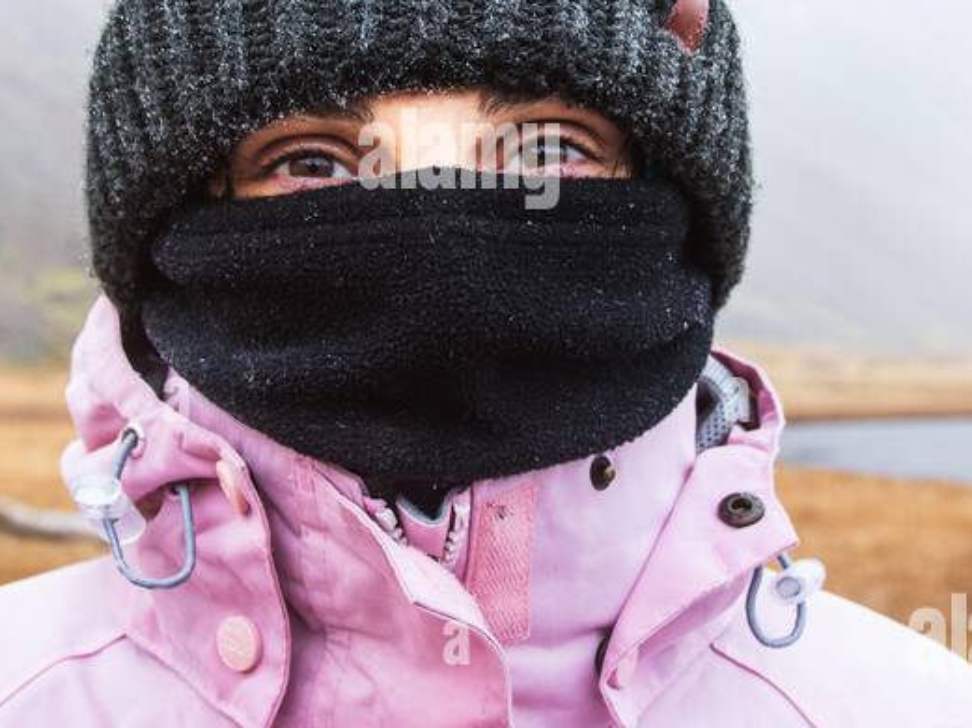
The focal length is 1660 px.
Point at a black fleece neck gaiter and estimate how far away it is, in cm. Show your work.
Position in the image: (437, 320)
Edges: (142, 320), (709, 320)
Span in the image = 709 − 142 = 567 px
True span ≈ 16.2 cm
Depth = focal length × true span ÷ span in the image = 1660 × 16.2 ÷ 567 = 47.4 cm
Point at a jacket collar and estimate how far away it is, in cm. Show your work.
Position in the image: (400, 588)
Edges: (64, 471), (741, 603)
Span in the image = √((741 − 64)² + (603 − 471)²) = 690 px
True span ≈ 18.8 cm
Depth = focal length × true span ÷ span in the image = 1660 × 18.8 ÷ 690 = 45.2 cm
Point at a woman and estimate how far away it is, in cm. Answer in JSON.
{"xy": [420, 486], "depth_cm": 46.9}
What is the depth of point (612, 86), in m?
0.483
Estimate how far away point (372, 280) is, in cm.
47.0
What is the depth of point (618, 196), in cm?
49.2
